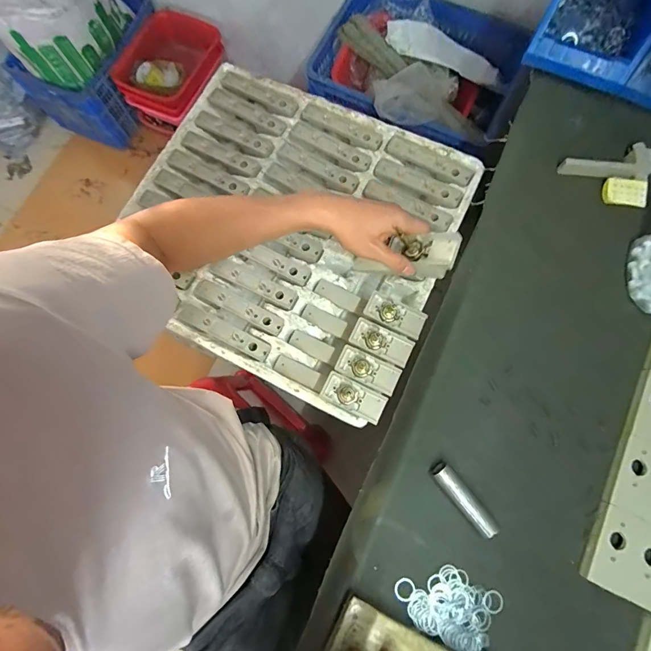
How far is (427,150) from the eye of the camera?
0.639 m

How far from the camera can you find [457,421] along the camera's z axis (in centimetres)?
47.7

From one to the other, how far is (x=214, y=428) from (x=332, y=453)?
69.8 centimetres

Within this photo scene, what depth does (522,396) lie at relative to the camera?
1.578 ft

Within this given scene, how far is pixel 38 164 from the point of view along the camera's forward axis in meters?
1.514

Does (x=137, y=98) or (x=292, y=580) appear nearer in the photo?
(x=292, y=580)

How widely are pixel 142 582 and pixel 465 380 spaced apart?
411 mm

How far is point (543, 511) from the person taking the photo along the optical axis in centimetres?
44.4

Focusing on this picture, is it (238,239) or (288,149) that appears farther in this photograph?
(288,149)

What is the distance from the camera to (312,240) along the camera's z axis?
0.615 m

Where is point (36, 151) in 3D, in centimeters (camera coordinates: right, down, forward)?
(-118.1, -71.1, 148.3)

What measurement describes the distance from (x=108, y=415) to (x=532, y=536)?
48.5 cm

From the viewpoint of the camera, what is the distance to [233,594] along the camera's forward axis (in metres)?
0.515

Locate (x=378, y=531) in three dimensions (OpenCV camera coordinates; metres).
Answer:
(0.066, 0.256, 0.450)

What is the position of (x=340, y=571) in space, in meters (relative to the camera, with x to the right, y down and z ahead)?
(0.019, 0.306, 0.451)

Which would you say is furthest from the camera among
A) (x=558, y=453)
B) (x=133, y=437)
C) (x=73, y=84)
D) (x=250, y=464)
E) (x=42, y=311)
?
(x=73, y=84)

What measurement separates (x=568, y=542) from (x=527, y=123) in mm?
599

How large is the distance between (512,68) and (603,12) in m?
0.409

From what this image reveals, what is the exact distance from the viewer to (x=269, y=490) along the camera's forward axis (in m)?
0.551

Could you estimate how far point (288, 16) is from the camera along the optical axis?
127.3cm

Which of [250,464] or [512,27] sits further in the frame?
[512,27]

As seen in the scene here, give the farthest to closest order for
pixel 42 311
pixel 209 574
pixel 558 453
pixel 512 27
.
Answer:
1. pixel 512 27
2. pixel 558 453
3. pixel 209 574
4. pixel 42 311

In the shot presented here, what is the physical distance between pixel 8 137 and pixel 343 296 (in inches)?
65.30
